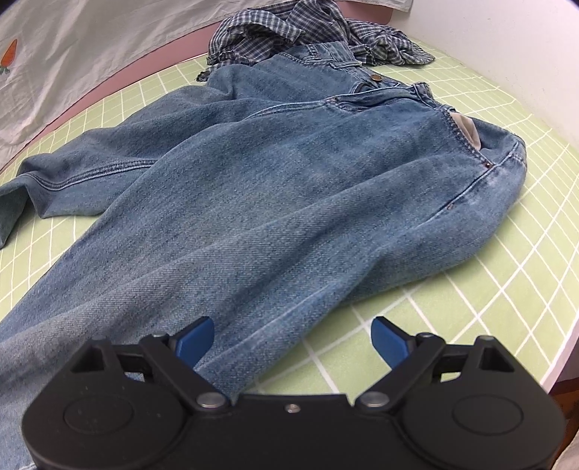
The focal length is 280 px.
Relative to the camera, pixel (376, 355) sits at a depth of 155 mm.
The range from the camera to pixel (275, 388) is 148 mm.
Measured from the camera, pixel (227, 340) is 152 mm away.
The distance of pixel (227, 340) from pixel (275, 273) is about 50 mm.
